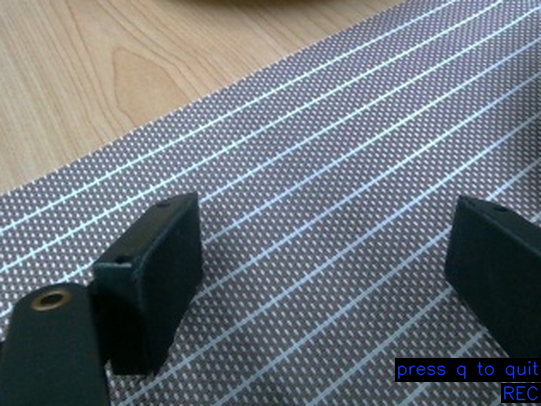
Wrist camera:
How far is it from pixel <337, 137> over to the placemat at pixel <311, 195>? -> Somewhere around 25 mm.
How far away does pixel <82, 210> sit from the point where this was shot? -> It's 116 mm away.
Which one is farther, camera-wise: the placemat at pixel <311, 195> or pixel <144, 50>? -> Pixel <144, 50> is further.
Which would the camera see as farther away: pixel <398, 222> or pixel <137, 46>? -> Pixel <137, 46> is the more distant one.
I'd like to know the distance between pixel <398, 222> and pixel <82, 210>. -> Around 96 mm.
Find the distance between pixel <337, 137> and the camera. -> Approximately 126 mm.
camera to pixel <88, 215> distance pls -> I'd say 115 mm.
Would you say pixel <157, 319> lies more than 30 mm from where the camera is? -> yes
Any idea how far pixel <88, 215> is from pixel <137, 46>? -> 77 mm or so.
